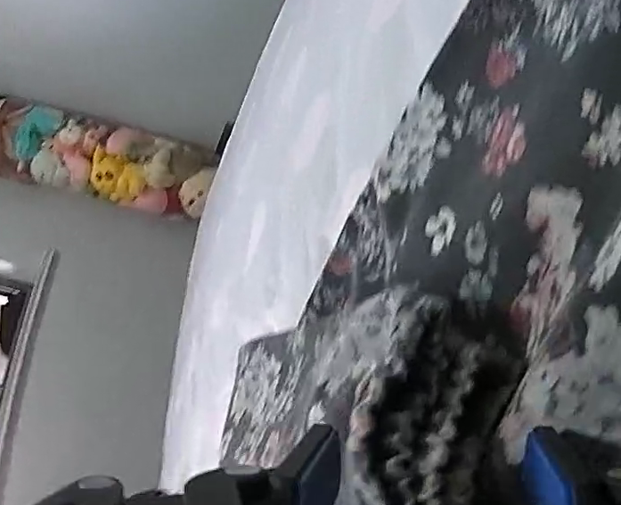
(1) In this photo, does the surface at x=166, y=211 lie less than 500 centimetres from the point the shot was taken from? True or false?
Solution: True
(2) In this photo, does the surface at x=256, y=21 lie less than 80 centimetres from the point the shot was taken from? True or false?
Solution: False
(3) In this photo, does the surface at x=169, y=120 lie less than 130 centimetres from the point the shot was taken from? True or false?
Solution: False
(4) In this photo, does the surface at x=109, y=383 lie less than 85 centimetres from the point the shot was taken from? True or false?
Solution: False
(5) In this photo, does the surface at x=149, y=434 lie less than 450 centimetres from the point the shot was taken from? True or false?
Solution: True
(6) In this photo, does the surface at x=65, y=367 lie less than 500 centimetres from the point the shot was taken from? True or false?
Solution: True
